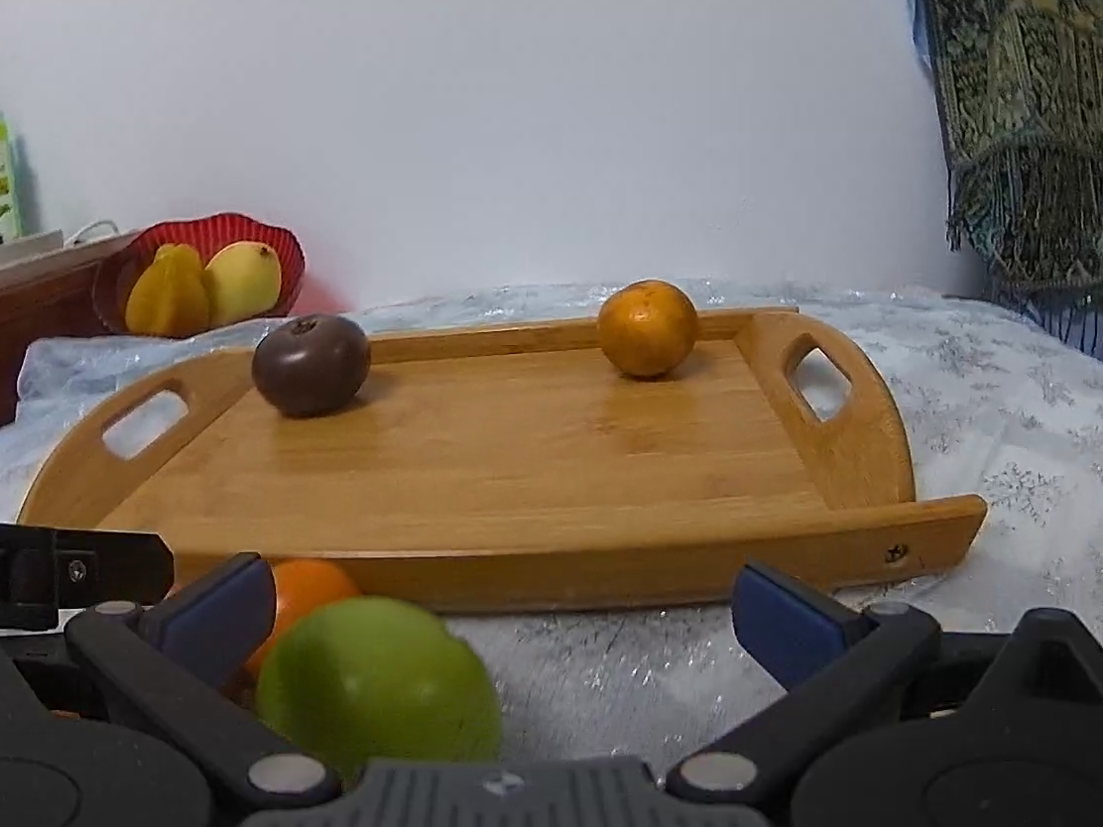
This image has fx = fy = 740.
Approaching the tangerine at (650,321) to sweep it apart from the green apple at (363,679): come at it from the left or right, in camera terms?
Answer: left
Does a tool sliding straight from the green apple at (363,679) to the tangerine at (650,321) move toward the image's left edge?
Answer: no
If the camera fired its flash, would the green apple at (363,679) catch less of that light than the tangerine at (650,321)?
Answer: no
